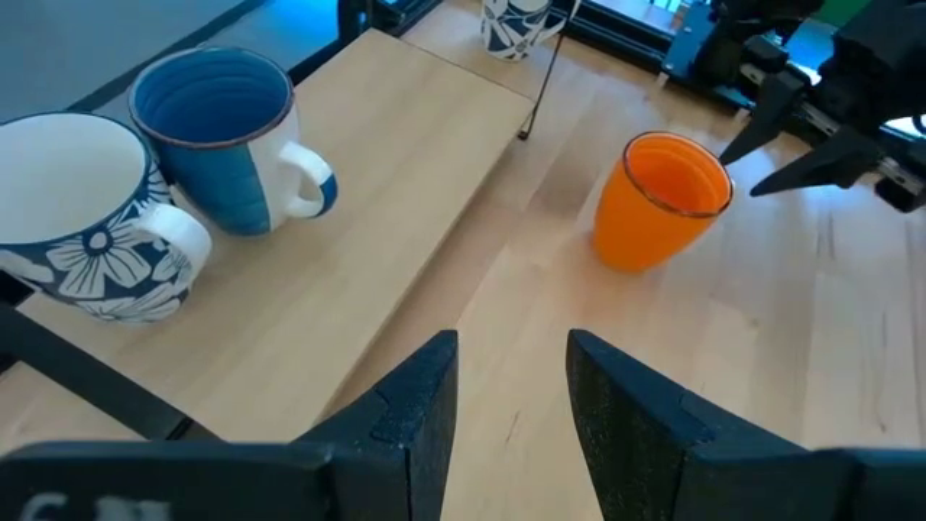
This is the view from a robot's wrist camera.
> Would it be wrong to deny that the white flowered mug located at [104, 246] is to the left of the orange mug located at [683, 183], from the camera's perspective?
yes
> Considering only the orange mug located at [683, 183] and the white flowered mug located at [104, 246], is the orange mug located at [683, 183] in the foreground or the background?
the background
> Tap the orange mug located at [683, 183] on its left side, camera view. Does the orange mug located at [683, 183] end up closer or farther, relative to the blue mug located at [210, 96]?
farther
